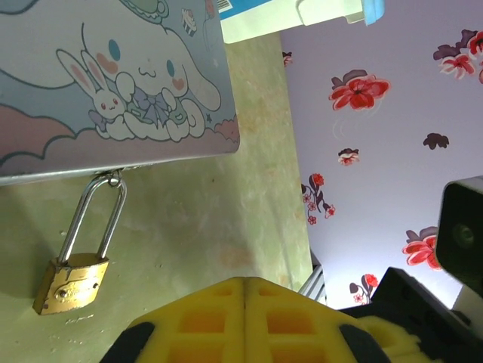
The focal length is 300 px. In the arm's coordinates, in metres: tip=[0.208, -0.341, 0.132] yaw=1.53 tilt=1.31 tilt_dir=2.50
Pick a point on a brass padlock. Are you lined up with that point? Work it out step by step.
Brass padlock: at (72, 279)
Going straight down, the gripper lands at: (49, 280)
Offset right in the picture ≈ 0.010 m
Offset up in the picture ≈ 0.001 m
Picture right, in the arm's axes = (cos(yaw), sin(yaw)) = (cos(1.53), sin(1.53)) = (0.041, 0.999)
Picture up, in the arm's axes = (-sin(yaw), cos(yaw)) = (-0.999, 0.041)
Move = offset right · picture right + offset up · picture up = 0.010 · (0.041, 0.999) + 0.001 · (-0.999, 0.041) = (-0.001, 0.010) m
Target = tip + move = (0.208, -0.341) + (-0.001, 0.010) = (0.207, -0.331) m
Length of the move = √((-0.001)² + 0.010²) = 0.010 m
Lined up (within 0.02 m)? 0.010 < 0.02, so yes
